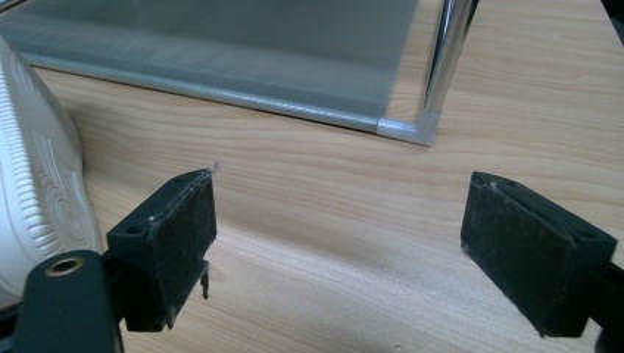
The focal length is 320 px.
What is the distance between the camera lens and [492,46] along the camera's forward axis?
275mm

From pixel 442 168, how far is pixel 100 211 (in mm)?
203

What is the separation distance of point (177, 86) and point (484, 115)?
228 mm

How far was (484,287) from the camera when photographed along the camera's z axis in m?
0.15

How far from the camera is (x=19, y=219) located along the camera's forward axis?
123 millimetres

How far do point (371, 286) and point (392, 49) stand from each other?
206 mm

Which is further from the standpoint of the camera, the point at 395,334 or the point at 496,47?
the point at 496,47

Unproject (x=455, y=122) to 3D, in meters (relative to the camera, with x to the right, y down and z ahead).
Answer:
(0.098, -0.037, 0.218)

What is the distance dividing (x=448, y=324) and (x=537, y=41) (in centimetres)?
26.6

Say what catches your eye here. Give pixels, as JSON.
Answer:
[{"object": "ribbed white sole", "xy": [34, 183]}]

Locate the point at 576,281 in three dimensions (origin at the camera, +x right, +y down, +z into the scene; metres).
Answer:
(0.053, 0.021, 0.063)

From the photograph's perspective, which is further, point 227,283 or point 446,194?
point 446,194

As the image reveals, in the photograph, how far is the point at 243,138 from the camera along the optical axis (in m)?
0.22

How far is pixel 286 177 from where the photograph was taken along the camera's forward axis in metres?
0.19

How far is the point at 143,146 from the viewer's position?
216 mm

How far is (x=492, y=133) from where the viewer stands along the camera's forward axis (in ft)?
0.69

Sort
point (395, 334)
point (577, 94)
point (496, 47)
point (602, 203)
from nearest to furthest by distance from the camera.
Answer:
point (395, 334), point (602, 203), point (577, 94), point (496, 47)

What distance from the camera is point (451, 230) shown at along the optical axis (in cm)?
16.7
